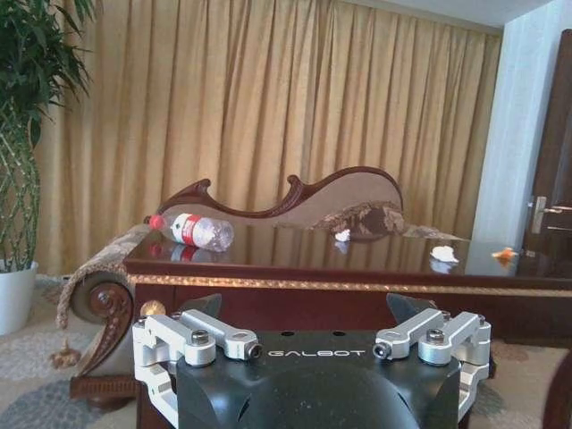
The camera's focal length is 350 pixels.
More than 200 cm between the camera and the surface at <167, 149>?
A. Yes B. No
A
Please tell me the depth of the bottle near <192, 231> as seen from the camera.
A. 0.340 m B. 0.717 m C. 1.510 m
B
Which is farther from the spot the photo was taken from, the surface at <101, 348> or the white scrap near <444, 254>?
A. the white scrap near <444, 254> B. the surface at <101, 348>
B
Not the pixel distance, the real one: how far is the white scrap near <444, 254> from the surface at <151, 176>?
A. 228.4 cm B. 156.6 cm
A
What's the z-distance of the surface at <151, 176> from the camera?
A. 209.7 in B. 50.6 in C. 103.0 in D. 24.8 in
C
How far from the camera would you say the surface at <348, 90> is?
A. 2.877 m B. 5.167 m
A
